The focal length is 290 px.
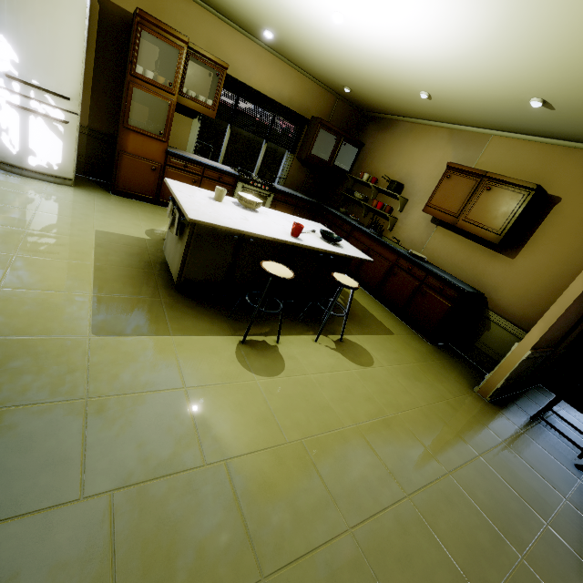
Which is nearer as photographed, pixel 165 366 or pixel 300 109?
pixel 165 366

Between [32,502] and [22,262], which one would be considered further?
[22,262]

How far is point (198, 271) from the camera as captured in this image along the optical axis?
8.50ft

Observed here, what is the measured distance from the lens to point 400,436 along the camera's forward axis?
2162mm

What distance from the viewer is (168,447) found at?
145 centimetres

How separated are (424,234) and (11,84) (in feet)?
18.5

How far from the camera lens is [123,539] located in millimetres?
1095

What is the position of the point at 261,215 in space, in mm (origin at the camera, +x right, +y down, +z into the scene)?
(-317, -814, 3119)

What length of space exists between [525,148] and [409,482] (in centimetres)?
428

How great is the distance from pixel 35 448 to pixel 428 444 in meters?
2.39

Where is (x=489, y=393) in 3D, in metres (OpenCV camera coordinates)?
(2.15, 1.10, 3.17)

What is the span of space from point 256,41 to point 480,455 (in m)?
6.10

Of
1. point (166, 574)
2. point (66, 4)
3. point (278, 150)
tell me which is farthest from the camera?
point (278, 150)

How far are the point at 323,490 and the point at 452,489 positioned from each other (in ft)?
3.20

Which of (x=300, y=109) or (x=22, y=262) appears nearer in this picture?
(x=22, y=262)

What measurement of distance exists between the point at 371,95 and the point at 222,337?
482 cm

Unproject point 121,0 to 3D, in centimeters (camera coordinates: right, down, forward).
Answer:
(-219, -374, 375)

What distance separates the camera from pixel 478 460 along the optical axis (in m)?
2.27

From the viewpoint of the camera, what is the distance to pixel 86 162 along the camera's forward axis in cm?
444

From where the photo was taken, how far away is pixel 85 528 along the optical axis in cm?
108

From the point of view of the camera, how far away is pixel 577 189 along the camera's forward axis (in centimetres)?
333

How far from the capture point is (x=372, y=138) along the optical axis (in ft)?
19.2

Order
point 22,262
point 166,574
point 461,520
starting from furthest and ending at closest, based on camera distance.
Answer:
point 22,262 > point 461,520 > point 166,574
